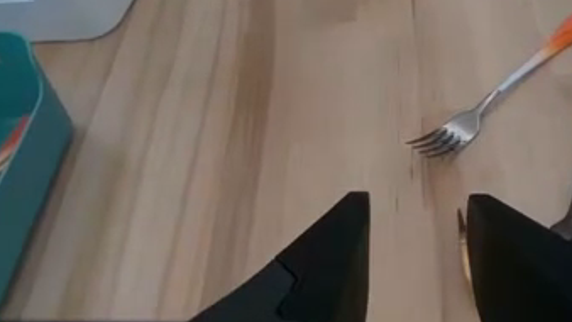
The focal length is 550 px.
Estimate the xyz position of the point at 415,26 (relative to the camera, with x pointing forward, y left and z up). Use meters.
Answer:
(0.412, -0.101, 0.105)

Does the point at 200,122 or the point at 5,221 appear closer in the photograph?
the point at 5,221

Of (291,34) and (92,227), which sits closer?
(92,227)

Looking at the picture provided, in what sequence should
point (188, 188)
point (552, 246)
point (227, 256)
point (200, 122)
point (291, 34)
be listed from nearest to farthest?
point (552, 246)
point (227, 256)
point (188, 188)
point (200, 122)
point (291, 34)

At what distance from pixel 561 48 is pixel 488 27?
0.057 m

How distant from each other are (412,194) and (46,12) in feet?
1.150

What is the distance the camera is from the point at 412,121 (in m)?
0.363

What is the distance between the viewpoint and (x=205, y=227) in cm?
36.4

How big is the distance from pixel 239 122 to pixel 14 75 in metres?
0.169

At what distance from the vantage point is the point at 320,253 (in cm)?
7.8

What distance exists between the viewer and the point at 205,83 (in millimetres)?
440

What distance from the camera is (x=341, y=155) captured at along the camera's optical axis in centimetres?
36.5

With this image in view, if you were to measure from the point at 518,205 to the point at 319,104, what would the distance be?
0.518 ft

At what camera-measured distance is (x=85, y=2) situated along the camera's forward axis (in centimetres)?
48.3

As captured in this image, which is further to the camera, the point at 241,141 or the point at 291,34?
the point at 291,34

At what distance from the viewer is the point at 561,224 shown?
0.291m

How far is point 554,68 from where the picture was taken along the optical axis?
0.353 metres

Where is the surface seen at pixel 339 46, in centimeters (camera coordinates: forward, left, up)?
(42.3, -4.2, 8.9)

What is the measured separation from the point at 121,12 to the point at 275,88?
0.608 feet

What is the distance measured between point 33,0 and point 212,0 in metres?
0.143

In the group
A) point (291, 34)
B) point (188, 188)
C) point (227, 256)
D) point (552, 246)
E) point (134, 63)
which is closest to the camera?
point (552, 246)

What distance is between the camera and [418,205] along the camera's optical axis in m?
0.327

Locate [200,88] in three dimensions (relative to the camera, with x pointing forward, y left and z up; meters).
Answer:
(0.439, 0.064, 0.056)
